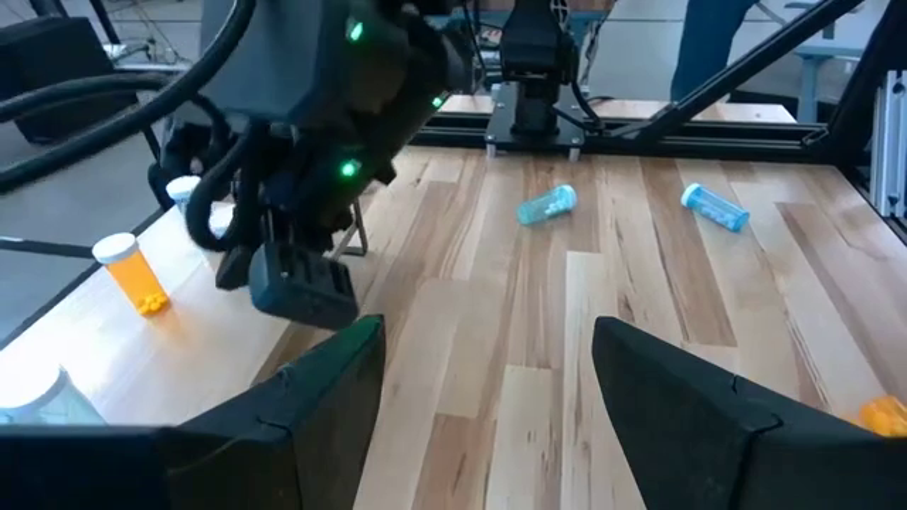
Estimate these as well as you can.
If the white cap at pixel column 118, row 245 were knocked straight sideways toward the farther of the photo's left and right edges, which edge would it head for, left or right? Right
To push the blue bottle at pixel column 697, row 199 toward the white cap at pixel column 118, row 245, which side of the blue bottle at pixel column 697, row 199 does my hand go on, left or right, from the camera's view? Right
